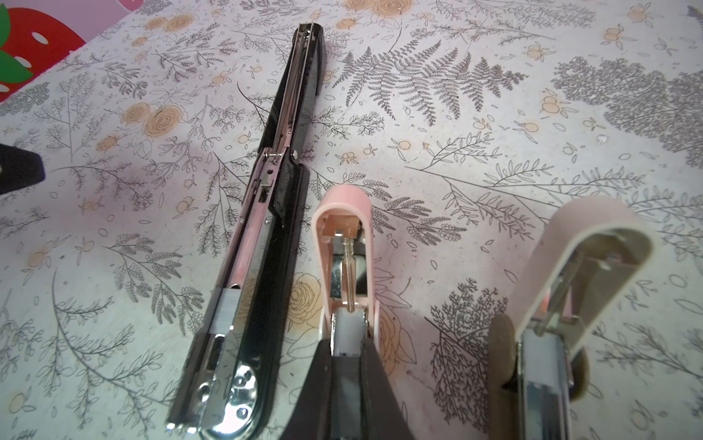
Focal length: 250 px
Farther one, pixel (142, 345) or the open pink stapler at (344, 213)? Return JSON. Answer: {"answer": "pixel (142, 345)"}
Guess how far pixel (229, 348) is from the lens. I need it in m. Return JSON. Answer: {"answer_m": 0.106}
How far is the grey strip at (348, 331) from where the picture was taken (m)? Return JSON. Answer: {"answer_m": 0.105}
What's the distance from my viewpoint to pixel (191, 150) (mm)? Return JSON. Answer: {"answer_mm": 214}
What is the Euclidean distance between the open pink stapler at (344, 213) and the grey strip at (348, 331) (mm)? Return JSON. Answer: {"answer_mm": 51}
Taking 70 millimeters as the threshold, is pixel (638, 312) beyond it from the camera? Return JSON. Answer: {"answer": true}
